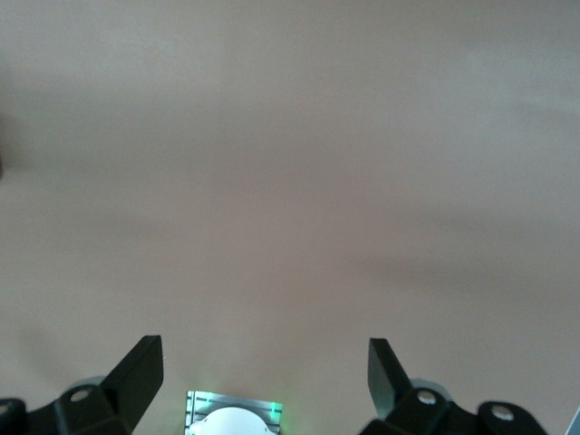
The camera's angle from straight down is 17°.
